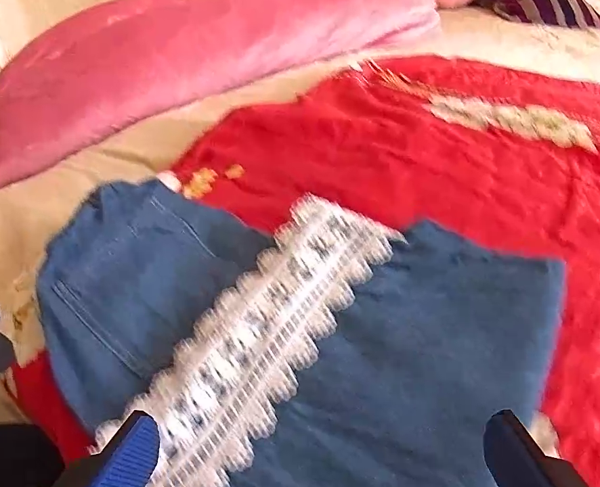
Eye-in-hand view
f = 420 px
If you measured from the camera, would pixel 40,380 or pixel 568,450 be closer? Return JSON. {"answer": "pixel 568,450"}
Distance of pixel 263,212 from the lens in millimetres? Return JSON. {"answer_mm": 342}
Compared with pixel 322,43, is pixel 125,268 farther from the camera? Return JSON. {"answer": false}
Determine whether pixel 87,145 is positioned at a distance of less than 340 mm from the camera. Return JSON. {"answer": false}
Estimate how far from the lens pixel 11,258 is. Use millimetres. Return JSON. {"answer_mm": 392}
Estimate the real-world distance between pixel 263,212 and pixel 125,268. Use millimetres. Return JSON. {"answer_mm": 124}
